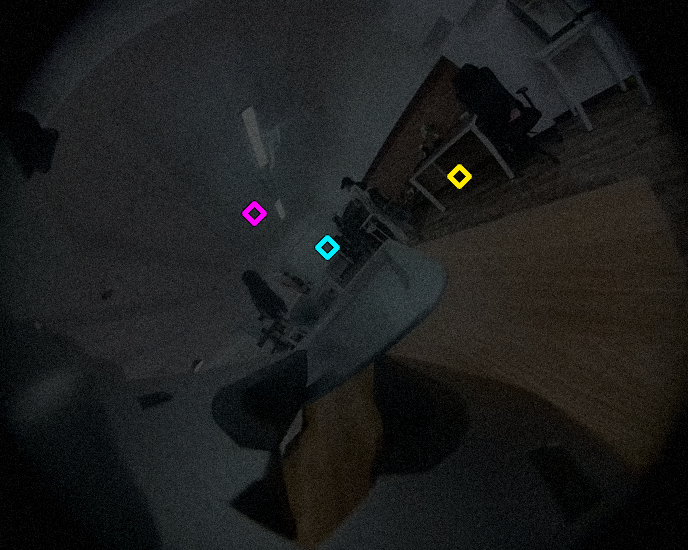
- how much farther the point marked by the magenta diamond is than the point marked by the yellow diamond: 215 cm
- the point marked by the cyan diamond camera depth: 557 cm
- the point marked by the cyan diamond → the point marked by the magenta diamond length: 258 cm
